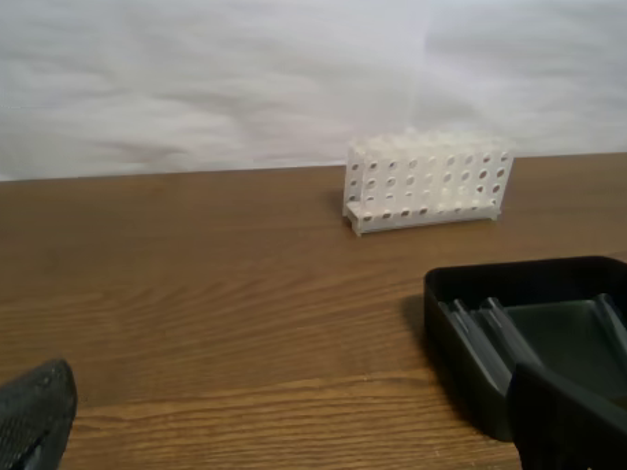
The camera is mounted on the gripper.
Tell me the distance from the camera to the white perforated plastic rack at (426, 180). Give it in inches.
18.6 inches
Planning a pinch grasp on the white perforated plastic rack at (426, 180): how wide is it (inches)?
4.0 inches
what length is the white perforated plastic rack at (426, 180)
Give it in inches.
7.2 inches
